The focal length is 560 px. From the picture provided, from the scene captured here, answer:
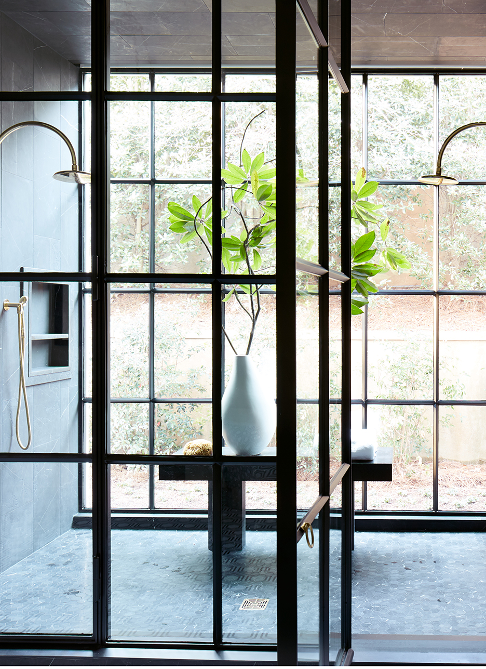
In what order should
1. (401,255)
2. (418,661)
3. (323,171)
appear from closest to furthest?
(323,171) < (418,661) < (401,255)

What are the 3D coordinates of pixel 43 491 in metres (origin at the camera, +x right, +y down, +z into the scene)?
(-0.81, 0.64, 2.28)

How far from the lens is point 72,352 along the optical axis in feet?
8.51

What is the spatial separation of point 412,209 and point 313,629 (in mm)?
2742

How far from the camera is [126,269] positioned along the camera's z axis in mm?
2084

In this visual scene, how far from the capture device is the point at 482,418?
3514mm

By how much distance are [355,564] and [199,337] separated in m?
1.46

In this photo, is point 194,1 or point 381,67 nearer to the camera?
point 194,1

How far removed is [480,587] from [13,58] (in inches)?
124

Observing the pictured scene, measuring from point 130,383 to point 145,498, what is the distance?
482 mm

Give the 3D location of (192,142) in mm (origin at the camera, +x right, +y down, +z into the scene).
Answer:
(-189, -716, 2102)

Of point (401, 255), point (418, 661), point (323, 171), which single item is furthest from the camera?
point (401, 255)

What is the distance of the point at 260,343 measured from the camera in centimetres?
245

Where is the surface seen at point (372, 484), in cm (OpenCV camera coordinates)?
(81, 94, 352)

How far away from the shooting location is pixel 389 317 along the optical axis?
3553 mm

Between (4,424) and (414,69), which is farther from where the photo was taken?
(414,69)

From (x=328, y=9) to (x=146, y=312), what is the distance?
1.21 meters

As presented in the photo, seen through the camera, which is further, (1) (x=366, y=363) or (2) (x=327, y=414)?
(1) (x=366, y=363)

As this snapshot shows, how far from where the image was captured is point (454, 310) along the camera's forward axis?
353 cm

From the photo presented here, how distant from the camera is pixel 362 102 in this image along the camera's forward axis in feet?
10.9

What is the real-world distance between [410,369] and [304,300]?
2505 millimetres

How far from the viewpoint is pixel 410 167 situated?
3.40 metres

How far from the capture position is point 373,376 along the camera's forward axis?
11.6 ft
